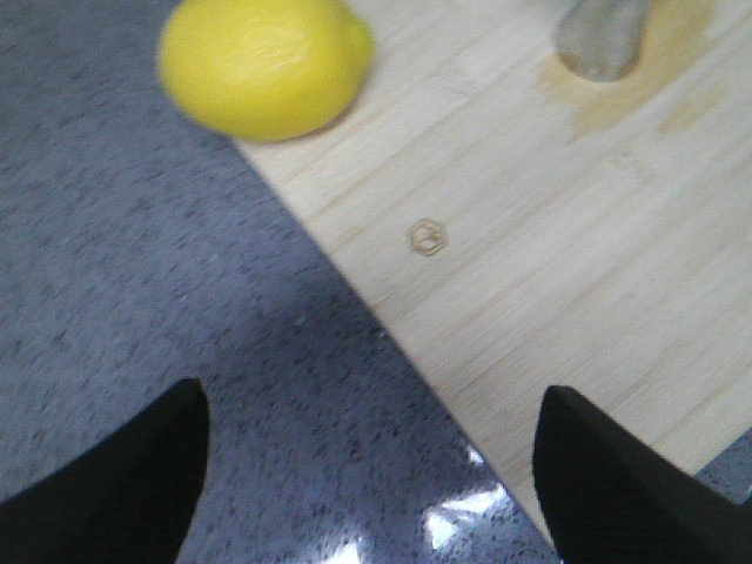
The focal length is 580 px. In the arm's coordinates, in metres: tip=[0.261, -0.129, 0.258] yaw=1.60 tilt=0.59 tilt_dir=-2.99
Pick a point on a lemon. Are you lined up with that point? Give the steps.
Lemon: at (260, 69)
Where the gripper would land: (390, 407)
Error right in the picture ≈ -0.049 m
Error up in the picture ≈ 0.120 m
Picture right, in the arm's axes = (cos(yaw), sin(yaw)) = (cos(1.60), sin(1.60)) = (-0.029, 1.000)
Picture up, in the arm's axes = (-sin(yaw), cos(yaw)) = (-1.000, -0.029)
Move = error right · picture right + error up · picture up = -0.049 · (-0.029, 1.000) + 0.120 · (-1.000, -0.029) = (-0.119, -0.052) m
Target = tip + move = (0.261, -0.129) + (-0.119, -0.052) = (0.142, -0.181) m
Distance to move = √((-0.119)² + (-0.052)²) = 0.130 m
Lined up (within 0.02 m)? 0.130 ≥ 0.02, so no
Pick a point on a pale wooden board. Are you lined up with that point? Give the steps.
Pale wooden board: at (591, 270)
Where the gripper would land: (390, 407)
Error right in the picture ≈ 0.085 m
Error up in the picture ≈ 0.060 m
Picture right, in the arm's axes = (cos(yaw), sin(yaw)) = (cos(1.60), sin(1.60)) = (-0.029, 1.000)
Picture up, in the arm's axes = (-sin(yaw), cos(yaw)) = (-1.000, -0.029)
Move = error right · picture right + error up · picture up = 0.085 · (-0.029, 1.000) + 0.060 · (-1.000, -0.029) = (-0.062, 0.083) m
Target = tip + move = (0.261, -0.129) + (-0.062, 0.083) = (0.199, -0.046) m
Distance to move = √((-0.062)² + 0.083²) = 0.104 m
Lined up (within 0.02 m)? 0.104 ≥ 0.02, so no
